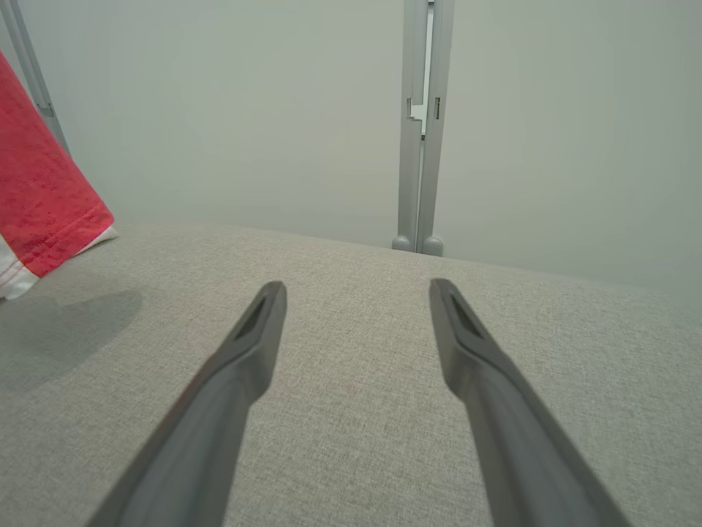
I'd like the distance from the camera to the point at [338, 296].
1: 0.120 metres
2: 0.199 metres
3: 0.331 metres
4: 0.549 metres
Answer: 3
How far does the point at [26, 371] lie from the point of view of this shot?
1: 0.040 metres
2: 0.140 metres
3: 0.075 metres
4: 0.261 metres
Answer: 4
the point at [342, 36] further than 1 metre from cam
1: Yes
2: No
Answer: 2
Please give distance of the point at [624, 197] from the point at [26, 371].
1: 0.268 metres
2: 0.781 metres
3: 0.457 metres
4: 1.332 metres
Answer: 2
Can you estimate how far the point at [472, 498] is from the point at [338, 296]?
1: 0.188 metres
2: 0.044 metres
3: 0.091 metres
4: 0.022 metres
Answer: 1
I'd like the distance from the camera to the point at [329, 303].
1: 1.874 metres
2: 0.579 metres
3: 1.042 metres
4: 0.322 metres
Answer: 4
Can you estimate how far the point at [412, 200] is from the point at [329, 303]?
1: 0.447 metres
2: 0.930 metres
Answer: 1
